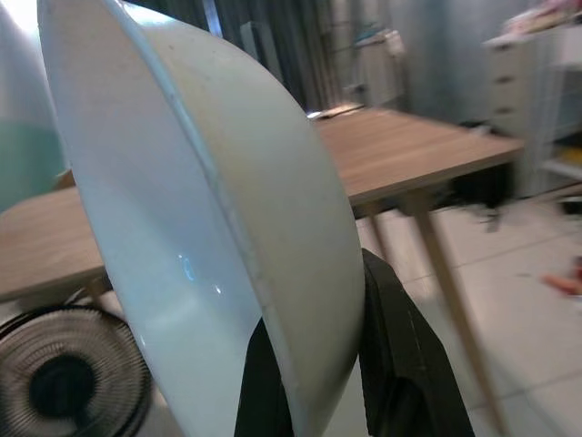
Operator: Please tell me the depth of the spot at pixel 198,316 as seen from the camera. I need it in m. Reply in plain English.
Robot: Somewhere near 0.184m.
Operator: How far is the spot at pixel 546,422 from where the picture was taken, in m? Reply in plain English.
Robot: 0.806m.
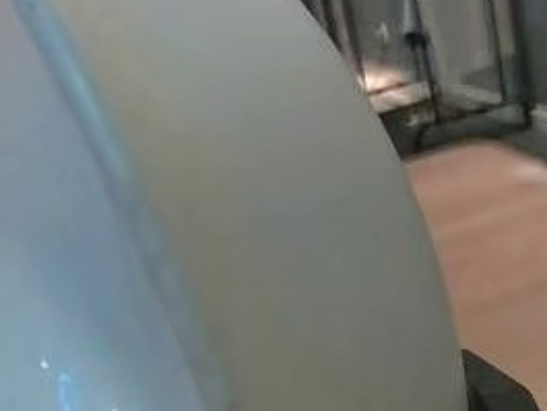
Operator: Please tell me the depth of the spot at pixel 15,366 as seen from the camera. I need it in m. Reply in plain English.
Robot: Somewhere near 0.181m.
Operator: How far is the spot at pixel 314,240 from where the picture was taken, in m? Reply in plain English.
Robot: 0.064m.
